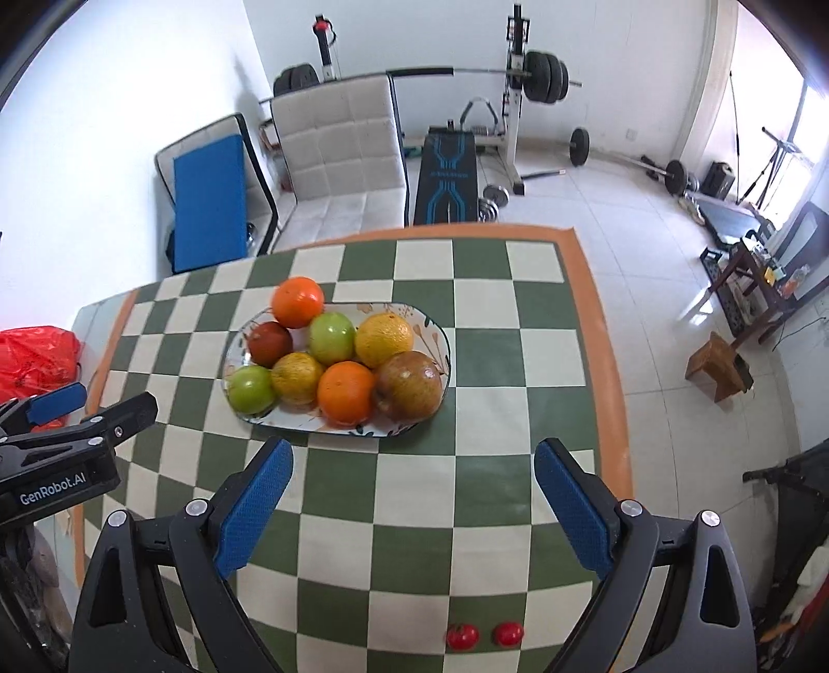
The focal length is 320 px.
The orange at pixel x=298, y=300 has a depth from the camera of 34 cm.
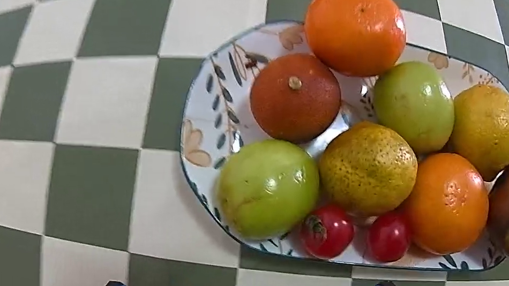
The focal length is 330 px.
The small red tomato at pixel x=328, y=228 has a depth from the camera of 18 cm.
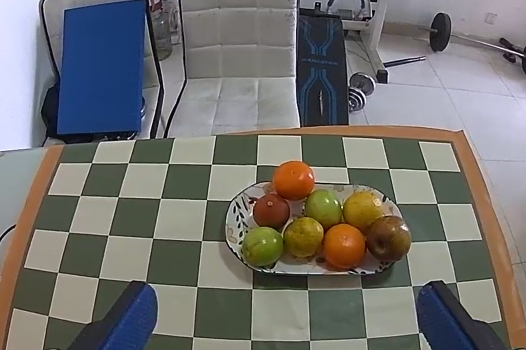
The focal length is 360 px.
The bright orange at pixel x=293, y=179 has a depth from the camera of 53 cm.
